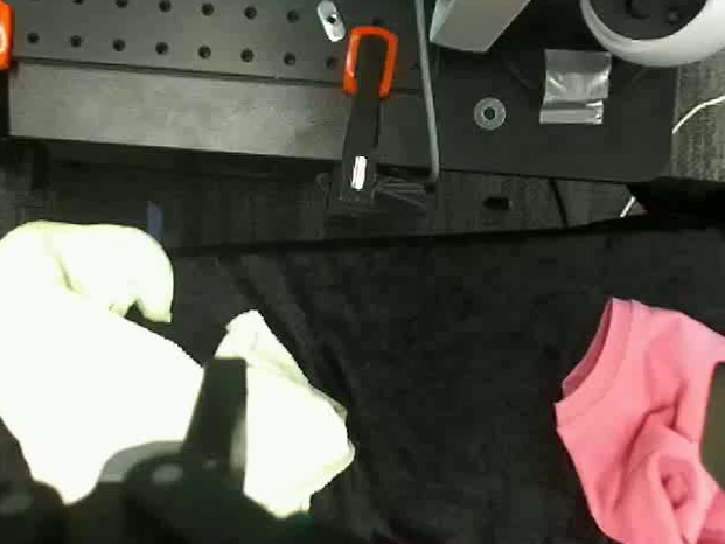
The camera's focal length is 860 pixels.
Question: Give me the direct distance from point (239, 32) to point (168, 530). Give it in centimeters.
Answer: It's about 44.2cm.

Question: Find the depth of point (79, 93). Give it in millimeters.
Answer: 511mm.

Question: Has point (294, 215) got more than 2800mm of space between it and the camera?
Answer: nope

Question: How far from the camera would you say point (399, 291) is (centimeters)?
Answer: 52.3cm from the camera.

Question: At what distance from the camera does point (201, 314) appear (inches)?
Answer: About 20.2in from the camera.

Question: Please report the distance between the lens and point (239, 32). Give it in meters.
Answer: Maybe 0.506m.

